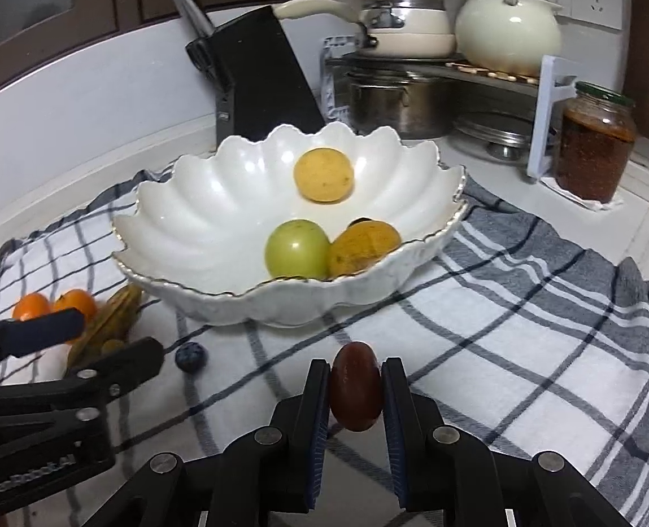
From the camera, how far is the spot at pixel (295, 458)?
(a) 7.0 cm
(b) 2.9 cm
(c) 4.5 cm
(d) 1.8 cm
a
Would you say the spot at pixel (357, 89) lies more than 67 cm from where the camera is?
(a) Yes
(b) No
b
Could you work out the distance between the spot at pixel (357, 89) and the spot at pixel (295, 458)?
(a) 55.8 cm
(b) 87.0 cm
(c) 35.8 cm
a
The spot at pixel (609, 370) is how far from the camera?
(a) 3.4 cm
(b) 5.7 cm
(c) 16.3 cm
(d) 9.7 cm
c
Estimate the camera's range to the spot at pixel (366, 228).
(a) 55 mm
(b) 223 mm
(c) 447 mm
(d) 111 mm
b
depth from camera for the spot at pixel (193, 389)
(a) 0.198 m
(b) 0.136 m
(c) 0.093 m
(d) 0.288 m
a
